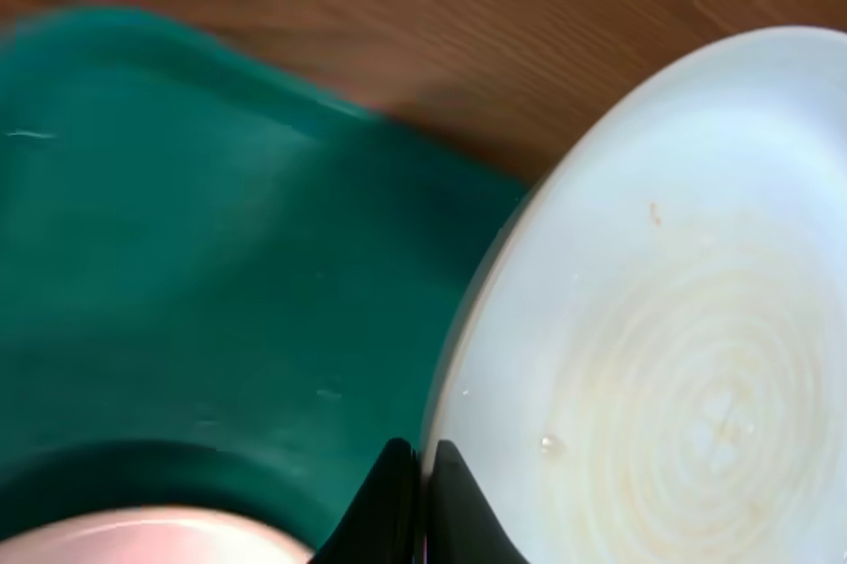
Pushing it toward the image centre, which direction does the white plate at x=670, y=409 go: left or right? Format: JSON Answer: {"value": "left"}
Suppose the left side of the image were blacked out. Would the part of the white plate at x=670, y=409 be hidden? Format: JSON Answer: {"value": "no"}
